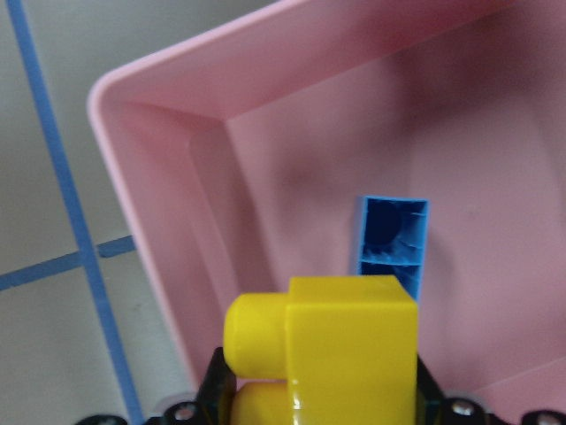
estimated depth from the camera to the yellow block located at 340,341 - 5.0 in
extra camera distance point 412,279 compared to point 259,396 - 3.5 in
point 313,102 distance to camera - 10.3 in
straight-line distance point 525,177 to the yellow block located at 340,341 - 7.7 in
